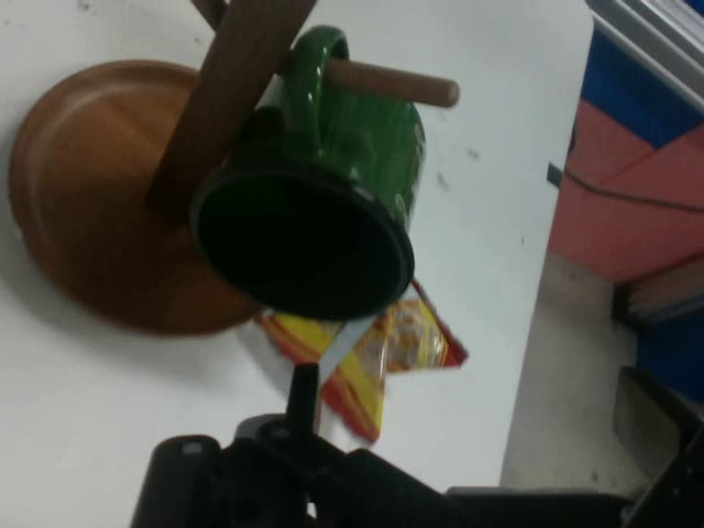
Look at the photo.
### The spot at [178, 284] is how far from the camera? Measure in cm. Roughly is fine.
Around 32 cm.

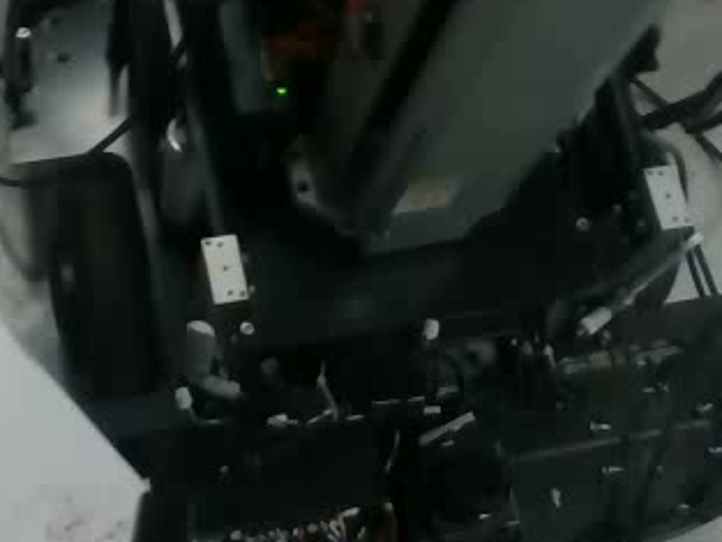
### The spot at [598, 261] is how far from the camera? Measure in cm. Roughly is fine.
Around 89 cm.

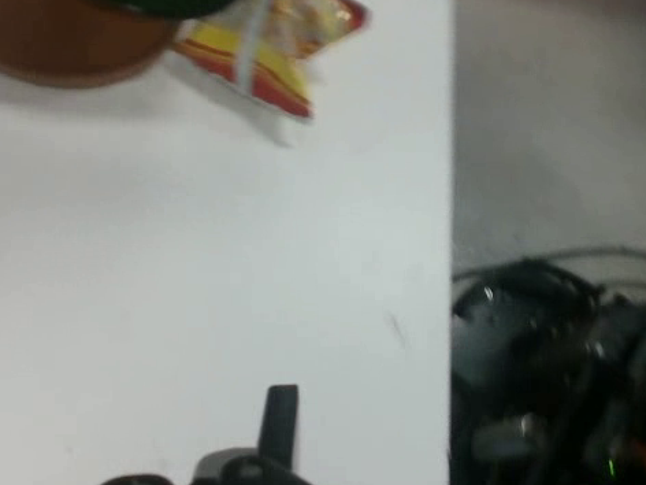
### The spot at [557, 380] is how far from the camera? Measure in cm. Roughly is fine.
Around 82 cm.

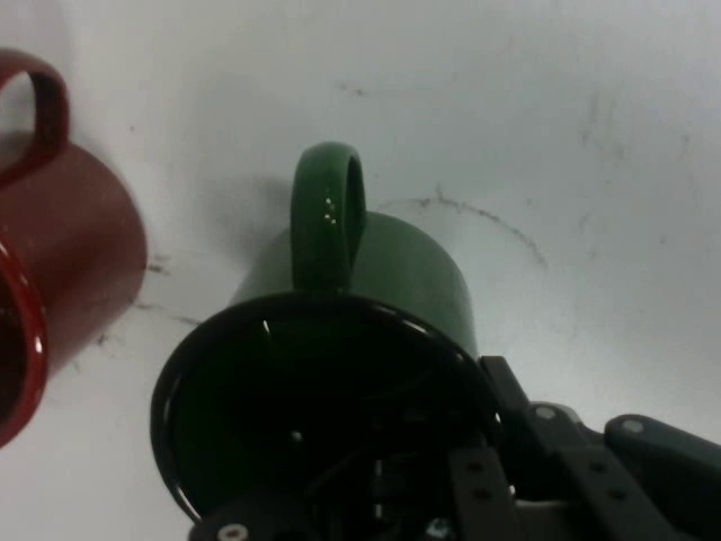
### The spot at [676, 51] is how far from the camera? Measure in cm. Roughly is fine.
Around 23 cm.

